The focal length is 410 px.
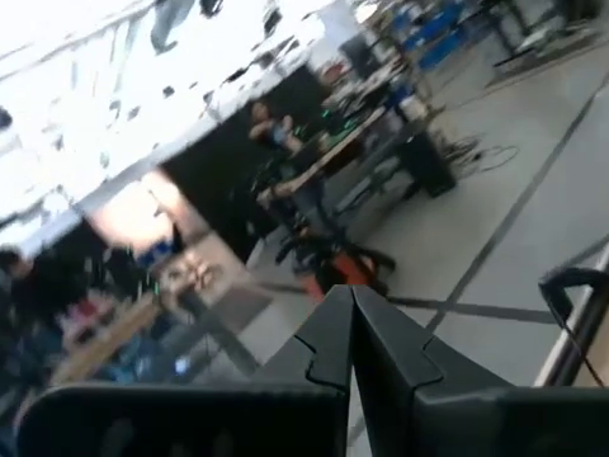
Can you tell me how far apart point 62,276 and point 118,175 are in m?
1.038

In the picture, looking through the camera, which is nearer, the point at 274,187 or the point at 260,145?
the point at 274,187

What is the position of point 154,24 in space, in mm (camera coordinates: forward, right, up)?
(4104, -1485, 2015)

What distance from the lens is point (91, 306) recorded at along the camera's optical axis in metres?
3.549

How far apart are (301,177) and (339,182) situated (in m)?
0.430

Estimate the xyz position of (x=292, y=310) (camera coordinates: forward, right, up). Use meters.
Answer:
(3.458, -0.099, -0.688)

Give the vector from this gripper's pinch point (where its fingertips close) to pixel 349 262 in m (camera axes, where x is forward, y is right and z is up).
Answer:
(2.512, 0.276, -0.195)

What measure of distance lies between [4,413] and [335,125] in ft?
12.233

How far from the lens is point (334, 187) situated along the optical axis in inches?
153.80

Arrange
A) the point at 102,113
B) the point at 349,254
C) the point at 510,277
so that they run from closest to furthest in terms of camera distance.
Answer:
the point at 510,277, the point at 349,254, the point at 102,113

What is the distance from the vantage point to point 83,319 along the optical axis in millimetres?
3503

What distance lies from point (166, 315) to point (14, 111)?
7.638ft

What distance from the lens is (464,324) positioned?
2001mm

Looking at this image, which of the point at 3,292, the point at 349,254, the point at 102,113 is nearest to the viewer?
the point at 349,254

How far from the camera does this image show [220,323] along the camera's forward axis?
2.998 meters

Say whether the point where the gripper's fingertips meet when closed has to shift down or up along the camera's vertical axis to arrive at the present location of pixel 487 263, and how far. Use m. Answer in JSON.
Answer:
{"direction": "down", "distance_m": 0.179}

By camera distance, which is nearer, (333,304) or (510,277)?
(333,304)

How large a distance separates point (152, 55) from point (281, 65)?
4.287ft

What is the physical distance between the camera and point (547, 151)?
2953mm

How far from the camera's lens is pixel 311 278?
2.638 meters

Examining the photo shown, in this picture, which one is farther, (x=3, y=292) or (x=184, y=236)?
(x=184, y=236)

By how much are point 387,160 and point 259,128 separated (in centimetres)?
134.1

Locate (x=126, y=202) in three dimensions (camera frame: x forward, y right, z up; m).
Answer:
(3.929, -1.681, 0.245)

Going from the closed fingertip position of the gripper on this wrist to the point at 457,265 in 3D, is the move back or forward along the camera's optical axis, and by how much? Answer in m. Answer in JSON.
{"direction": "forward", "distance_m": 2.369}

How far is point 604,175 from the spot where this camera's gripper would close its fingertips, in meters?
2.793

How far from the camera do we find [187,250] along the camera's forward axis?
4.090 metres

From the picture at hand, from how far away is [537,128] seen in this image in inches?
134.51
